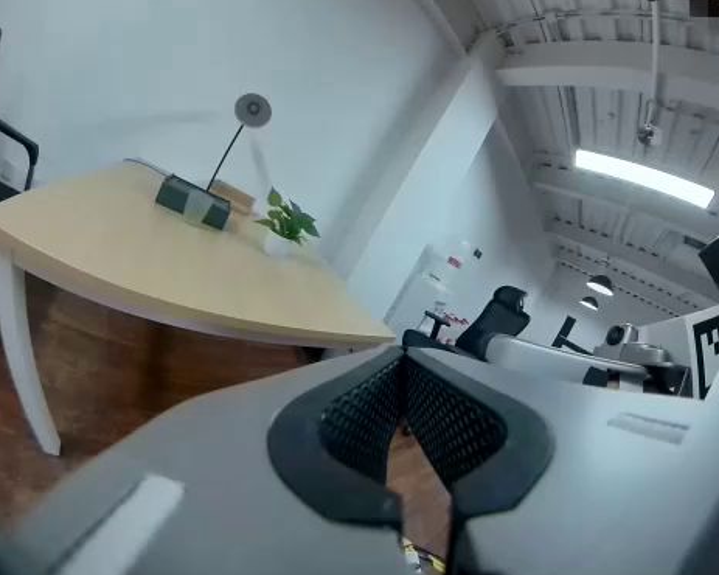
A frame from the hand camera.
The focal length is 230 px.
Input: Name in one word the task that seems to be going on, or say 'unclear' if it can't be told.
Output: unclear
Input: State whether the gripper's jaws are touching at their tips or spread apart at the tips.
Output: touching at the tips
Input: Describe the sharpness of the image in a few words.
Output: slightly blurry and soft
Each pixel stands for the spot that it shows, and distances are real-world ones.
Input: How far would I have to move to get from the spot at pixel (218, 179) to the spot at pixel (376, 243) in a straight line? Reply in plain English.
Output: Approximately 37.8 in.
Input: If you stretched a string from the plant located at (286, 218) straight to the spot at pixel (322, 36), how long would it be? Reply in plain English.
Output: About 42.5 in apart.
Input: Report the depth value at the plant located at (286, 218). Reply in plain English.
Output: I'd say 30.1 in.
